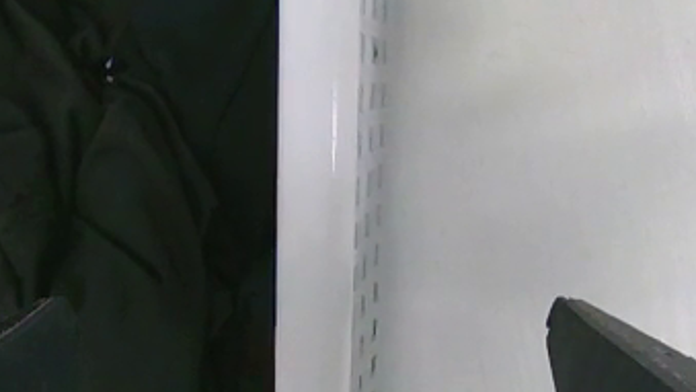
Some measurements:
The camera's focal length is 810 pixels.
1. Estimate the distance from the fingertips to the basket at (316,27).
roughly 5.5 cm
